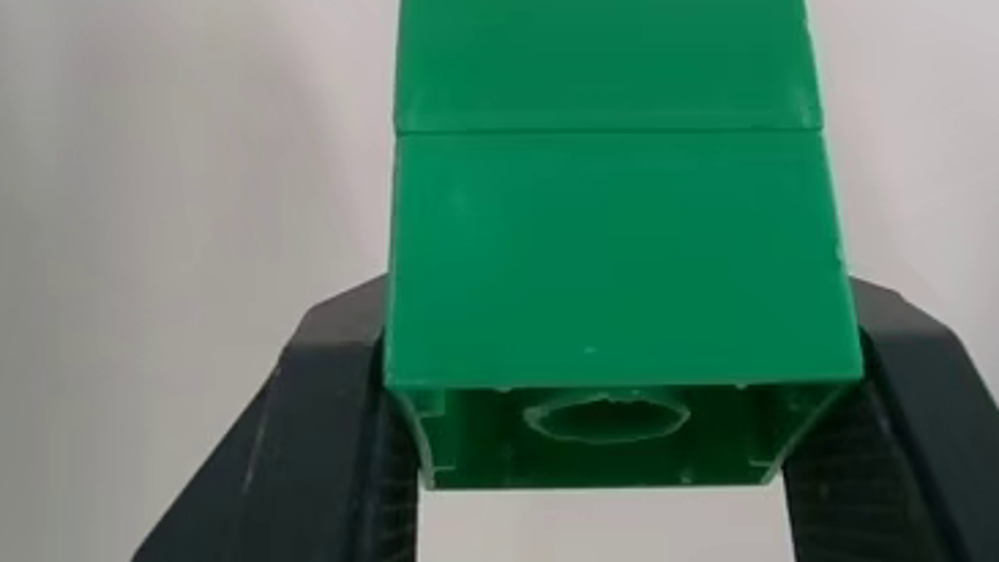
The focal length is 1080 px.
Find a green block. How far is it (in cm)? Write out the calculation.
Position in the image: (607, 203)
Edge pixels: (394, 207), (836, 200)
Span in the image = √((836 − 394)² + (207 − 200)²) = 442 px
True span ≈ 3.1 cm
Distance from the camera = focal length × true span / span in the image = 1080 × 3.1 / 442 = 7.6 cm
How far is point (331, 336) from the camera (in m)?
0.079
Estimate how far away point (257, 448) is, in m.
0.067
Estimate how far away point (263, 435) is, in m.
0.068
